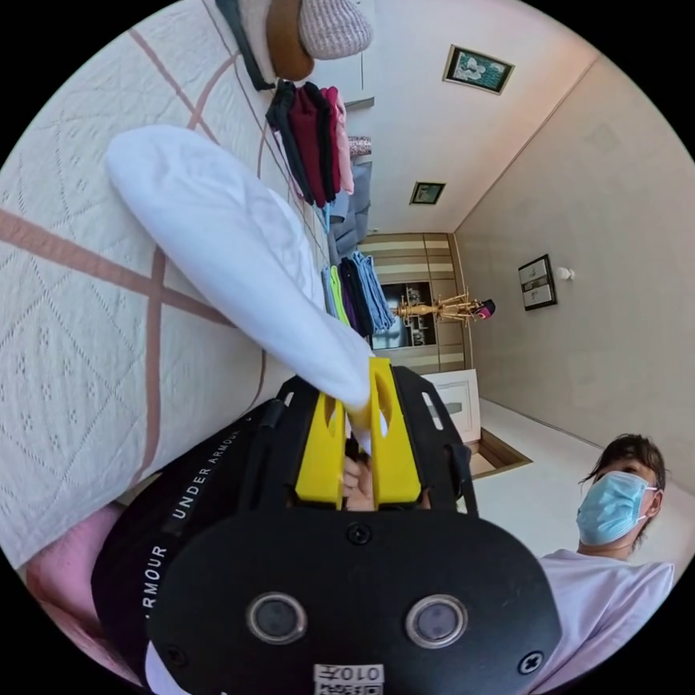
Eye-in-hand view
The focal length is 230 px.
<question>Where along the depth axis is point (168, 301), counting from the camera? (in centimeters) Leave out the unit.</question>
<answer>12.8</answer>
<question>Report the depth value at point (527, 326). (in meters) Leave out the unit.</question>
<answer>2.195</answer>
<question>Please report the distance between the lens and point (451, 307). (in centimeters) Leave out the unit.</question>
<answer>183.4</answer>
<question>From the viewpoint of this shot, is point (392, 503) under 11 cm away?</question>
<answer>Yes.</answer>
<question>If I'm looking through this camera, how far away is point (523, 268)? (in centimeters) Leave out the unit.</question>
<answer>208.6</answer>
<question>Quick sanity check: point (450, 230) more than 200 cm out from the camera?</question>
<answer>Yes.</answer>
